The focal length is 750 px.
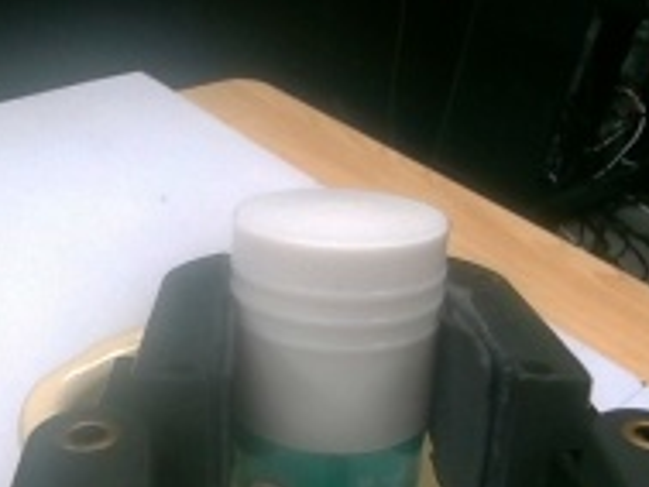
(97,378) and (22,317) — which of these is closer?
(97,378)

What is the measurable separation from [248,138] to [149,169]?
0.234 feet

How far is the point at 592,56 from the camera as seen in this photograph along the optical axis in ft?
5.404

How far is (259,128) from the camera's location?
0.515 m

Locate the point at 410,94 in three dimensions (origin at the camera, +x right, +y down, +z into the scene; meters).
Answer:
(0.162, -0.286, 1.483)

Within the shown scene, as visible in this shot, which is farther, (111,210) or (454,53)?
(454,53)

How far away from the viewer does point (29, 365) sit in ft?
0.905

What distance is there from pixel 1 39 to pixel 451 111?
82.2 cm

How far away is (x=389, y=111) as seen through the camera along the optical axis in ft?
4.885

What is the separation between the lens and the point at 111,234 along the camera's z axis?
358mm

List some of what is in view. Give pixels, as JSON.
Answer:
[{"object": "glue stick", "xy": [331, 454]}, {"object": "cream cup", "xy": [108, 361]}]

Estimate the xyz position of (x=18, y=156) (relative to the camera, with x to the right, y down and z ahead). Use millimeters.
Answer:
(-174, -50, 416)

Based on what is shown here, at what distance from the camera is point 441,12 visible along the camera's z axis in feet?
4.488

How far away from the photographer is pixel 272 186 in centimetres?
41.3

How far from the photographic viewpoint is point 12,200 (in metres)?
0.375

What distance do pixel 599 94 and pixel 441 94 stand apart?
464 mm

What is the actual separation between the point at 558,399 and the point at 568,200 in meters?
1.670

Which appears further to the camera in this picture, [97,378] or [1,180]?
[1,180]
